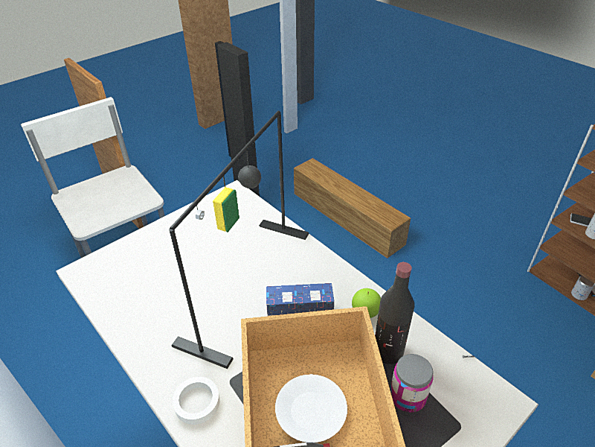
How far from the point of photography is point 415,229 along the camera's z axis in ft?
9.49

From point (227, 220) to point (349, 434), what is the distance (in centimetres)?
53.6

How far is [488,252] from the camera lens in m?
2.75

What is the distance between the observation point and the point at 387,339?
3.697ft

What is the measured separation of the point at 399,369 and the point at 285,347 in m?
0.30

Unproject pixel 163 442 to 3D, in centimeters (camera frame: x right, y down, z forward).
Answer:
(-54.0, 87.8, 197.1)

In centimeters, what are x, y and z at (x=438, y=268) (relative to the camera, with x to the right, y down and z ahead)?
(76.5, 24.4, 265.9)

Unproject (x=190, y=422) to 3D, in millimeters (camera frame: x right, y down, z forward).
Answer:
(-236, 435, 1075)

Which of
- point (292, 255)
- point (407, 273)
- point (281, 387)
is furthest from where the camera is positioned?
point (292, 255)

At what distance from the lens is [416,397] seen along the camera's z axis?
3.436 ft

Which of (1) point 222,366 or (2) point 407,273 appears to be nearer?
(2) point 407,273

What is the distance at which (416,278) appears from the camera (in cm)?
260.9

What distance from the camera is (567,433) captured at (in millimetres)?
1975

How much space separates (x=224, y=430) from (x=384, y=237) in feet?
5.71

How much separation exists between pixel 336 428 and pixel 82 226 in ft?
5.49

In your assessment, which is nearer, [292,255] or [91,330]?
[292,255]

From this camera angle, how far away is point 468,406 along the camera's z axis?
1.11 m

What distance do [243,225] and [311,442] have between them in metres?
0.75

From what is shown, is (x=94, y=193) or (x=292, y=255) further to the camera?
(x=94, y=193)

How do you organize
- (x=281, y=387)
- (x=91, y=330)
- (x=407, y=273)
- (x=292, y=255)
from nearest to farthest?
(x=407, y=273)
(x=281, y=387)
(x=292, y=255)
(x=91, y=330)

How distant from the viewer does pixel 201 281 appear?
139.5 cm

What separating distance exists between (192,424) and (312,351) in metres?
0.33

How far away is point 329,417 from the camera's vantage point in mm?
1082
